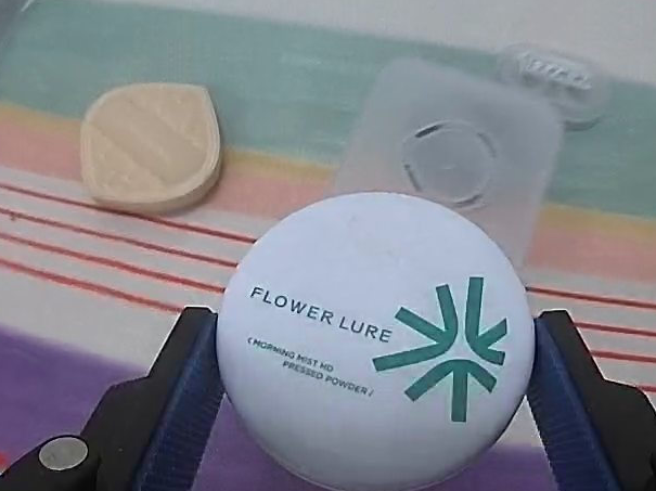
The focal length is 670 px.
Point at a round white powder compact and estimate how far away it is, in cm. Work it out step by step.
Position in the image: (375, 346)
Endpoints: (216, 344), (532, 344)
Size in the image = 532 - 216 = 316 px
Physical size ≈ 5.4 cm
Depth = focal length × physical size / size in the image = 670 × 5.4 / 316 = 11.4 cm
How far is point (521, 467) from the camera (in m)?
0.22
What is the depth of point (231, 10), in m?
0.34
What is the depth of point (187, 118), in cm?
28.1
